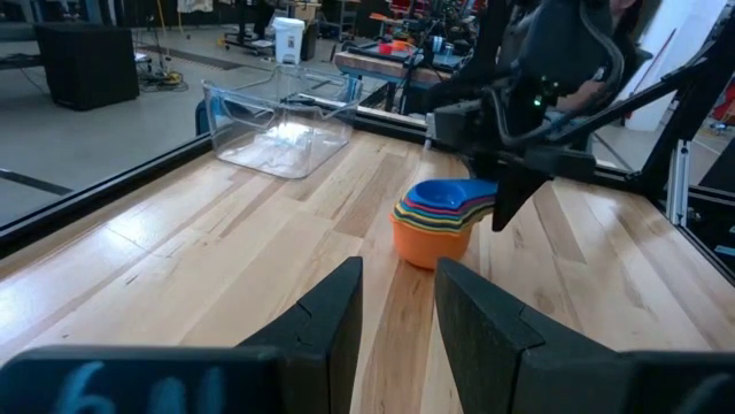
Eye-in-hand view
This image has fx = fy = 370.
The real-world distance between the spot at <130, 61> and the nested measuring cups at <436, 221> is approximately 11.9 ft.
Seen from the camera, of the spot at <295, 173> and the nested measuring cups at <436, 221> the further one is the spot at <295, 173>.
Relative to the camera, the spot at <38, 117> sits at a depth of 8.4 ft.
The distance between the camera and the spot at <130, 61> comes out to 10.1 ft.
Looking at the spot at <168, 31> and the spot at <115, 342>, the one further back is the spot at <168, 31>.
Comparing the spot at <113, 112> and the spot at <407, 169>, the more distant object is the spot at <113, 112>.
